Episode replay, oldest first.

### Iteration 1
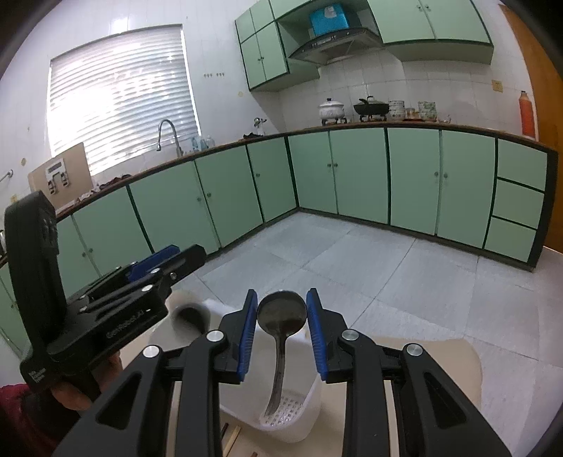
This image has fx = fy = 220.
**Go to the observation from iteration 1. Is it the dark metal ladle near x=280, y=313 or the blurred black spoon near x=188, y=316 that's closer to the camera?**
The dark metal ladle.


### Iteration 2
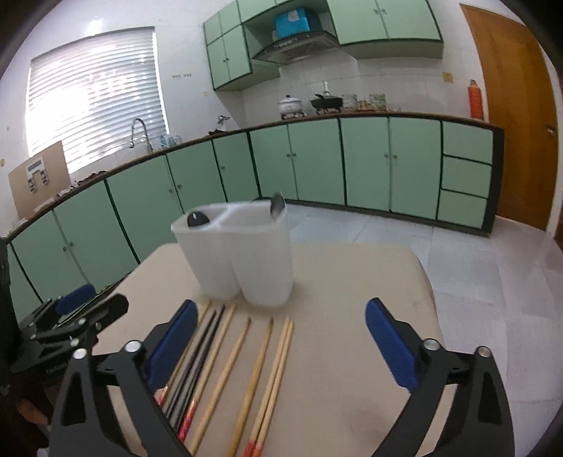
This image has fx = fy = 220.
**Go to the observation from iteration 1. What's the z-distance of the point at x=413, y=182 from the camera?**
1136 millimeters.

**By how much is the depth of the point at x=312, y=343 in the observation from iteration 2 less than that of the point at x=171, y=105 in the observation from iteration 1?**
1263 millimeters.

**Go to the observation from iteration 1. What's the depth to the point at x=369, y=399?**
46 millimeters.

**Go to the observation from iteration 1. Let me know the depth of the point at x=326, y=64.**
1577 millimeters.

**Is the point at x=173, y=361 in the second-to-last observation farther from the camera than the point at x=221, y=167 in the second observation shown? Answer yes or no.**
No.

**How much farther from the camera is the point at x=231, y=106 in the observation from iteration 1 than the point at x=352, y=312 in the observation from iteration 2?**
1618 millimeters.

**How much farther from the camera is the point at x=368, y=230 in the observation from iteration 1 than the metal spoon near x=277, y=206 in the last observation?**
1254 millimeters.

